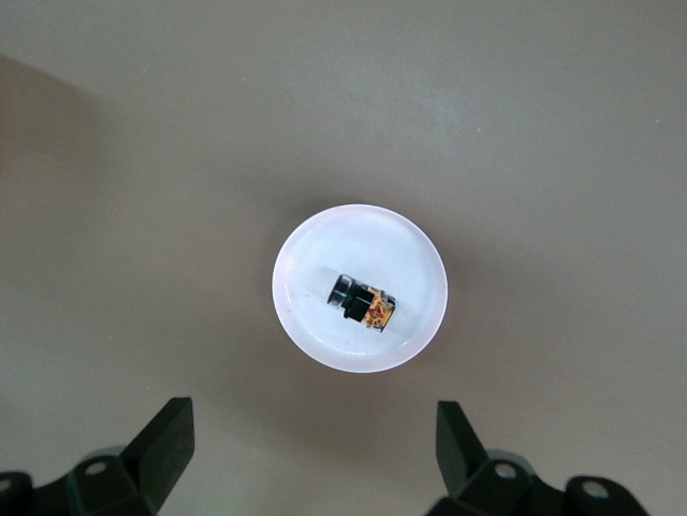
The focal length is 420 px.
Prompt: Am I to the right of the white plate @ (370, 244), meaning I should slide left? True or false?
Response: false

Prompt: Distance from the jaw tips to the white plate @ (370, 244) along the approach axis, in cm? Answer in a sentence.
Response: Projected onto the approach axis, the distance from the fingertips to the white plate @ (370, 244) comes to 27.6 centimetres.

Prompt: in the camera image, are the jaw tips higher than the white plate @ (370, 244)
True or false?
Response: False.

